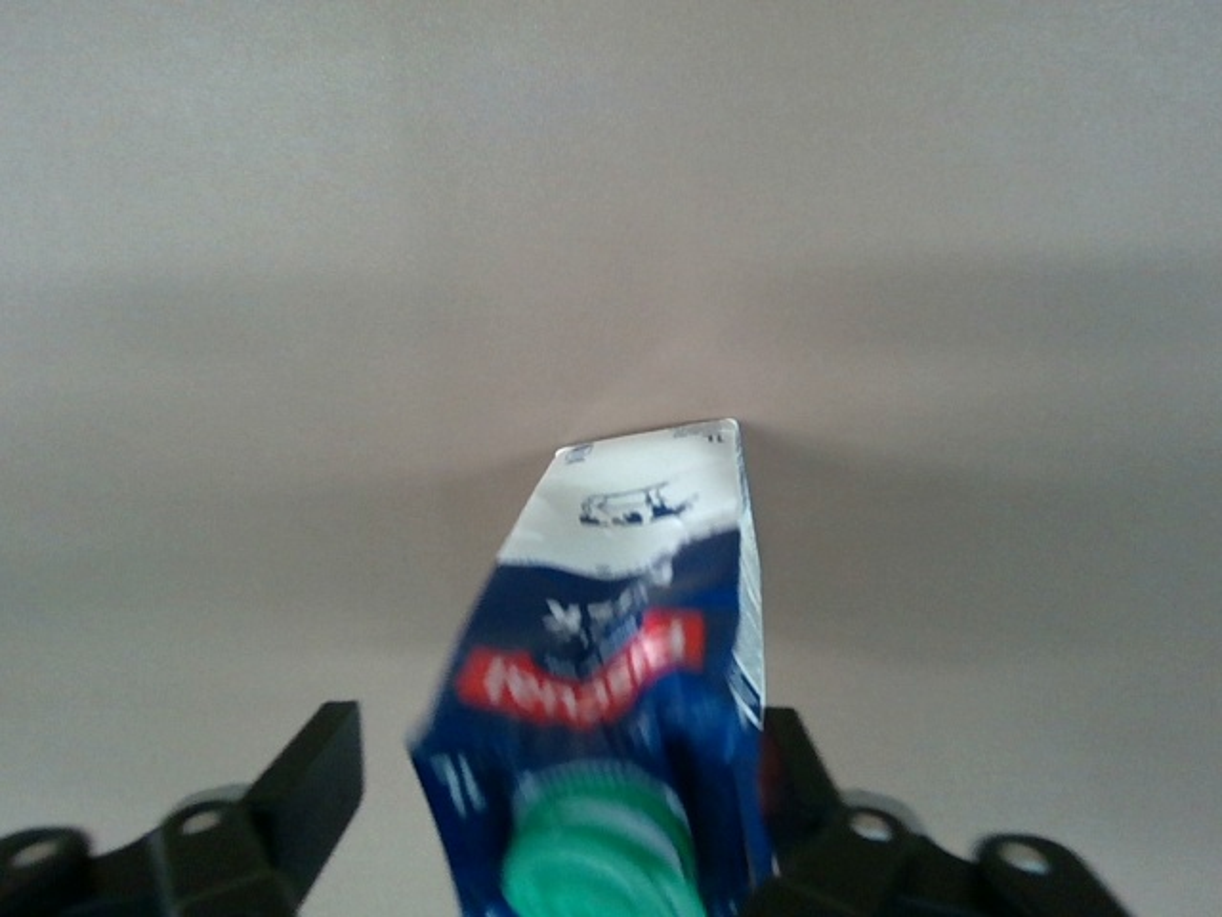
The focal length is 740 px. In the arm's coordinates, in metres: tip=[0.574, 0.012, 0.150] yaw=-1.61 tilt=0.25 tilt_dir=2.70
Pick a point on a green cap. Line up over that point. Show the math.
Green cap: pixel (600, 849)
Where the gripper would land: (567, 730)
Gap right in the picture ~ 0.011 m
Gap up in the picture ~ 0.003 m
Picture right, in the arm's axes = (cos(yaw), sin(yaw)) = (cos(-1.61), sin(-1.61)) = (-0.039, -0.999)
Picture up, in the arm's axes = (-sin(yaw), cos(yaw)) = (0.999, -0.039)
Move = gap right * picture right + gap up * picture up = 0.011 * (-0.039, -0.999) + 0.003 * (0.999, -0.039) = (0.003, -0.011) m
Target = tip + move = (0.574, 0.012) + (0.003, -0.011) = (0.577, 0.001) m
Distance to move = sqrt(0.003**2 + (-0.011)**2) = 0.011 m
Lined up to begin with (within 0.02 m)? 0.011 < 0.02, so yes
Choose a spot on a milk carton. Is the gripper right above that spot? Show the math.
Milk carton: pixel (621, 667)
Where the gripper would land: (567, 730)
Gap right in the picture ~ 0.011 m
Gap up in the picture ~ 0.013 m
Picture right, in the arm's axes = (cos(yaw), sin(yaw)) = (cos(-1.61), sin(-1.61)) = (-0.039, -0.999)
Picture up, in the arm's axes = (-sin(yaw), cos(yaw)) = (0.999, -0.039)
Move = gap right * picture right + gap up * picture up = 0.011 * (-0.039, -0.999) + 0.013 * (0.999, -0.039) = (0.013, -0.011) m
Target = tip + move = (0.574, 0.012) + (0.013, -0.011) = (0.587, 0.001) m
Distance to move = sqrt(0.013**2 + (-0.011)**2) = 0.017 m
Lined up (within 0.02 m)? 0.017 < 0.02, so yes
